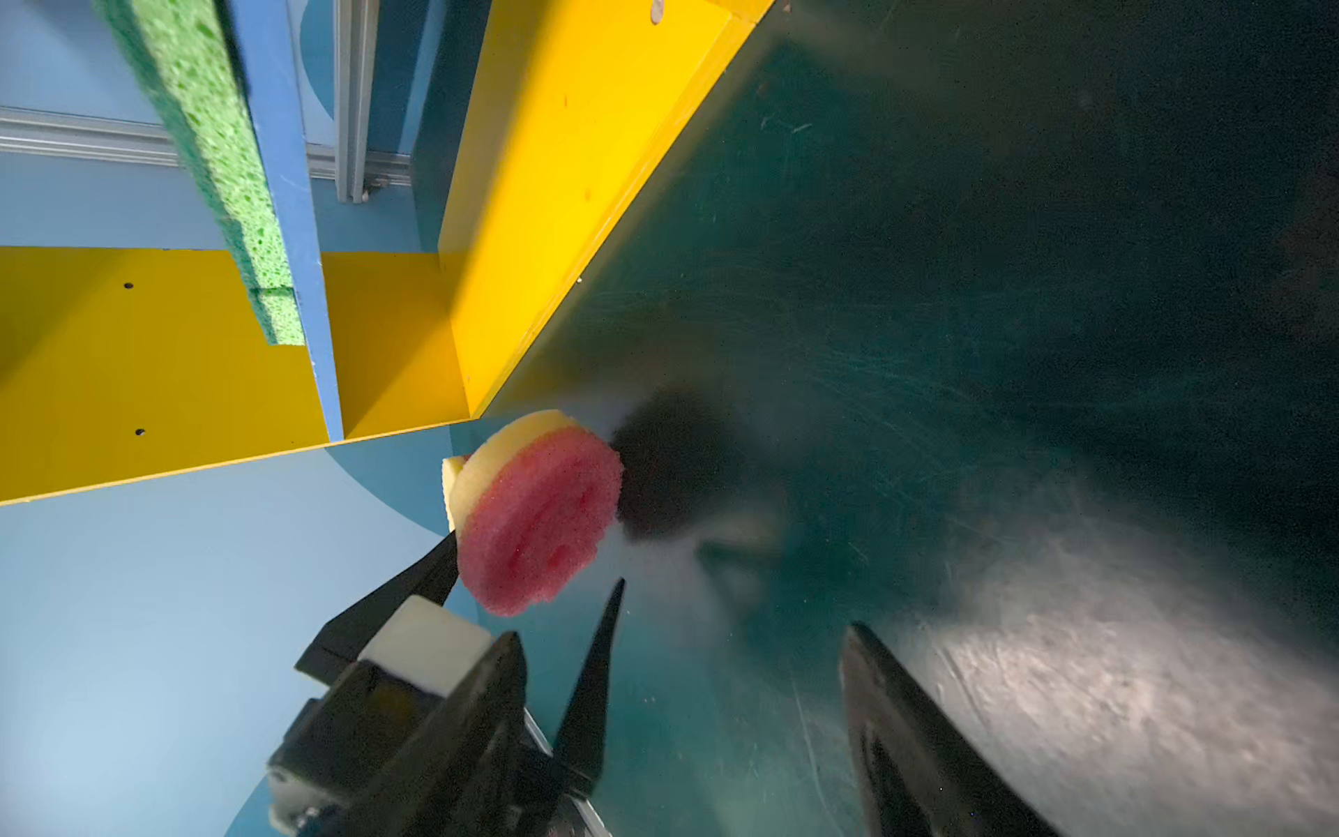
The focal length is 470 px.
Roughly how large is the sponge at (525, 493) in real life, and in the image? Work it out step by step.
Actual span ≈ 8.9 cm
Edge pixels: (493, 436), (573, 577)
Span in pixels = √((573 − 493)² + (577 − 436)²) = 162 px
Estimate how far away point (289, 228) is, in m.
0.19
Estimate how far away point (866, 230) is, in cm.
14.3
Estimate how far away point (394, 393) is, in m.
0.50
